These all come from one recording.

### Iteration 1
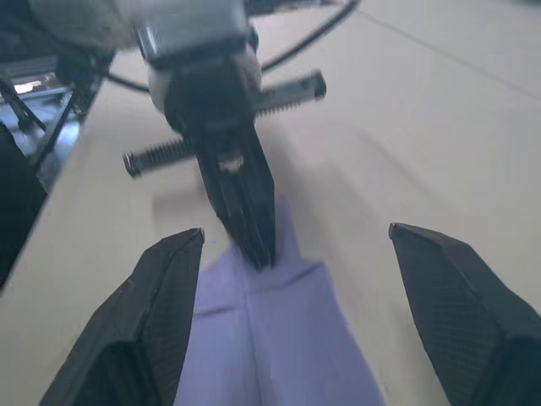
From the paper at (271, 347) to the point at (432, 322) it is 7.7 centimetres.
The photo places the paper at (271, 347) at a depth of 13.7 centimetres.

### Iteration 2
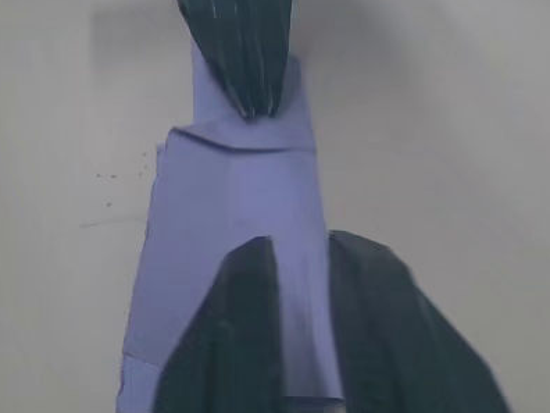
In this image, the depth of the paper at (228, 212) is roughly 13.6 centimetres.
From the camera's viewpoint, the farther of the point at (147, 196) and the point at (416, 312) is the point at (147, 196).

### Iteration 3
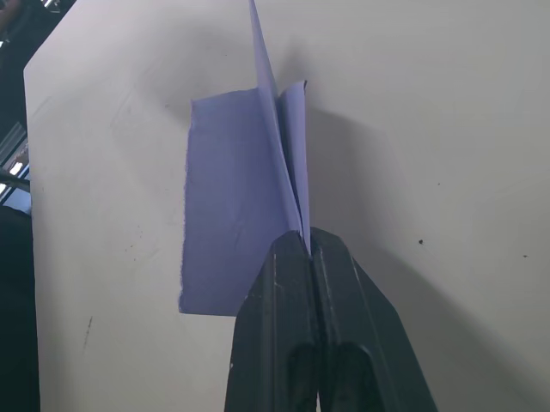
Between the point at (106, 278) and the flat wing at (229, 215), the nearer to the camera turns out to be the flat wing at (229, 215).

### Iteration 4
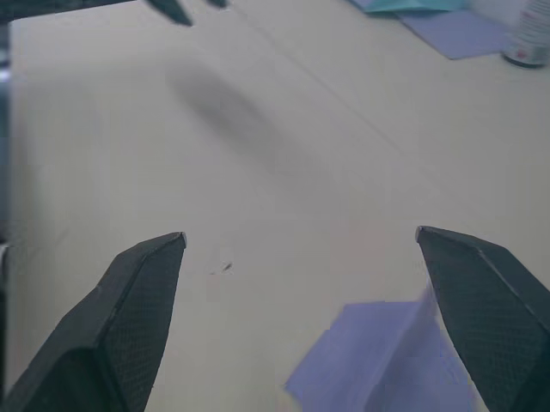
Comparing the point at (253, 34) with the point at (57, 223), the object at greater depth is the point at (253, 34).
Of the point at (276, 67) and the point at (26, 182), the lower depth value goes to the point at (26, 182).
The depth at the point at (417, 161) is 34.7 centimetres.
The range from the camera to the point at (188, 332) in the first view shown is 8.6 centimetres.
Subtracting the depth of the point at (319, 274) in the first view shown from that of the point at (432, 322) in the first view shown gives -8.3 centimetres.
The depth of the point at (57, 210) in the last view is 29.0 centimetres.
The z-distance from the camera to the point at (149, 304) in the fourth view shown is 7.5 centimetres.
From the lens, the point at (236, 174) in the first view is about 15.6 centimetres away.
